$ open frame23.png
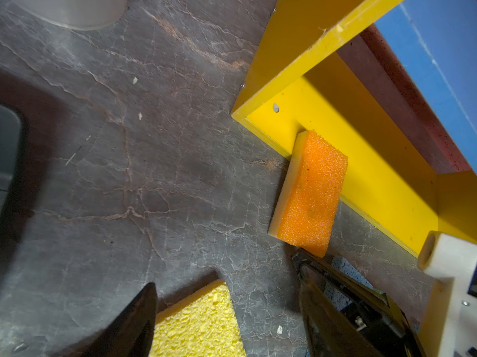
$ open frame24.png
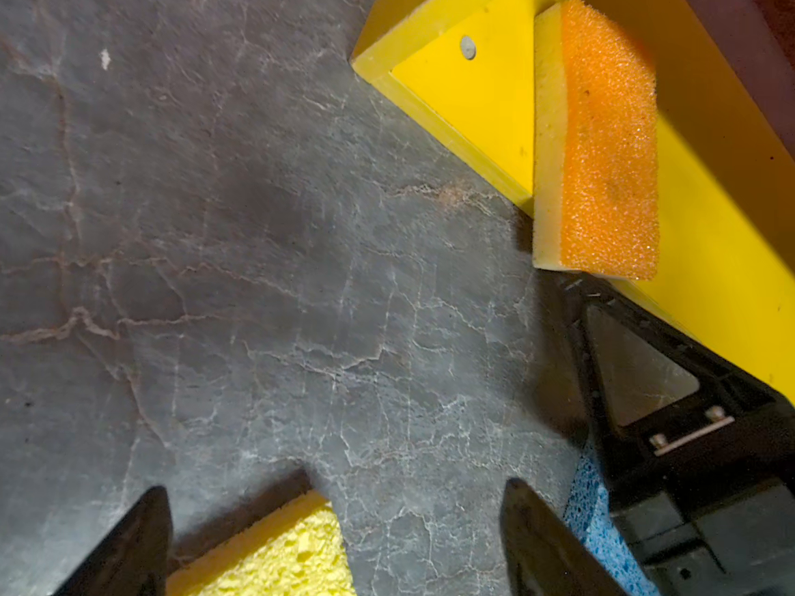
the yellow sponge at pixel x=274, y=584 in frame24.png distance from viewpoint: 13.8cm
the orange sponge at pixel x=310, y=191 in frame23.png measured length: 11.9cm
